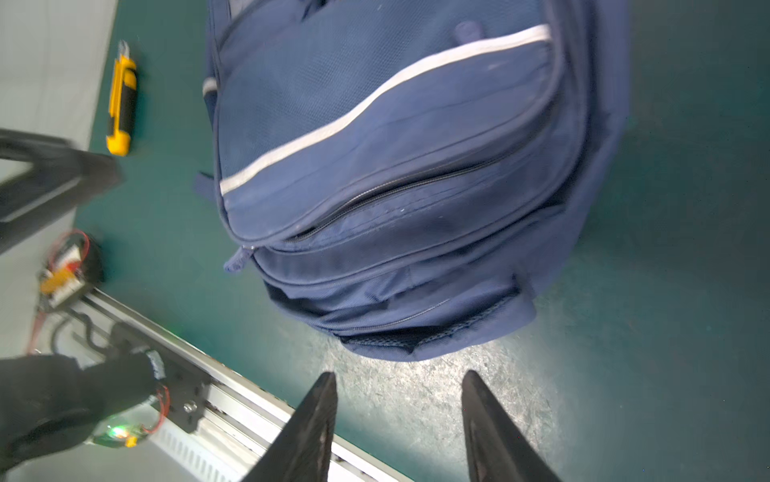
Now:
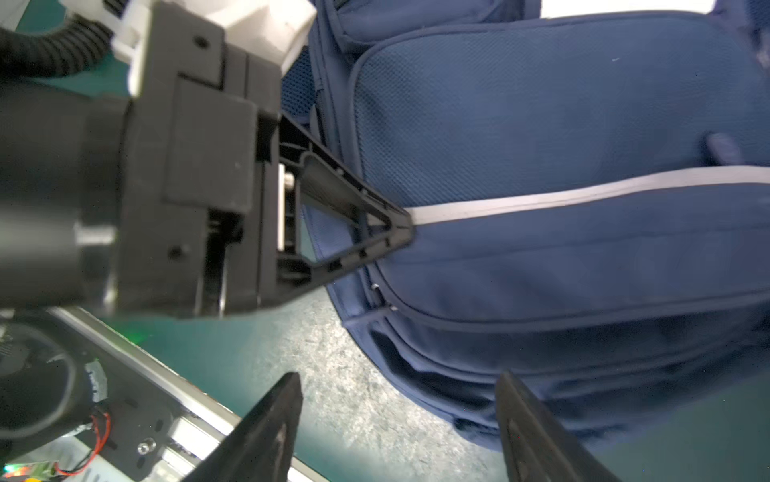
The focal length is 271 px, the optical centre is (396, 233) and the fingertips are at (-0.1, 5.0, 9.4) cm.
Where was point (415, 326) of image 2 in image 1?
[272, 258]
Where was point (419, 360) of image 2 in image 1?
[285, 287]
